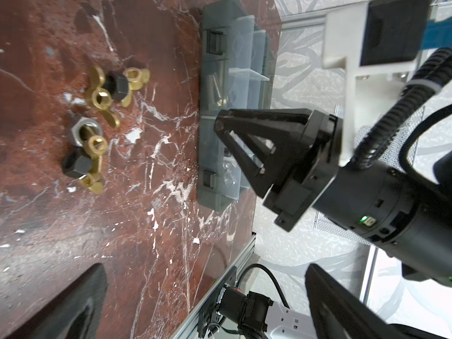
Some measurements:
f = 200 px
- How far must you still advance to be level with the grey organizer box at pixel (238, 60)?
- About 30 centimeters.
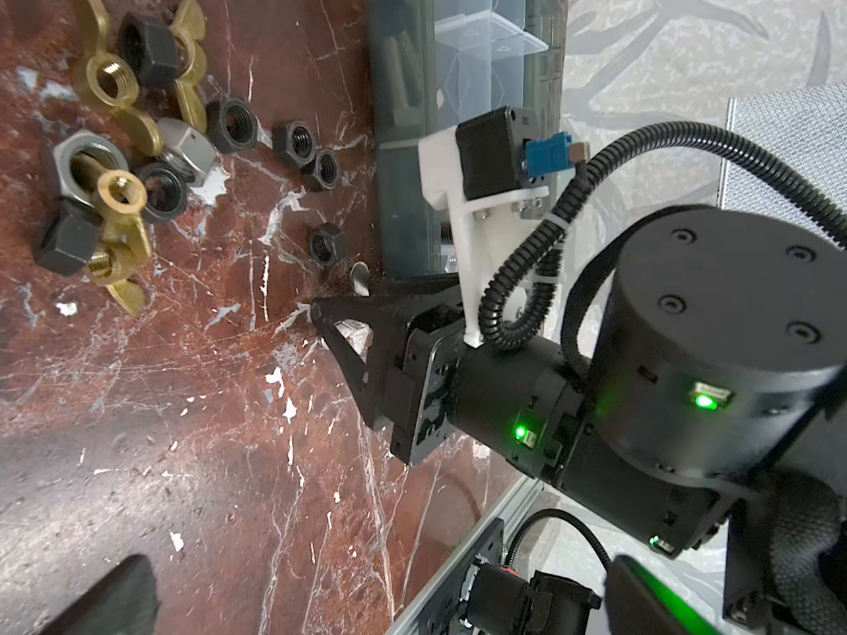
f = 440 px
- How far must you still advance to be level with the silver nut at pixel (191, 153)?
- About 12 centimeters.
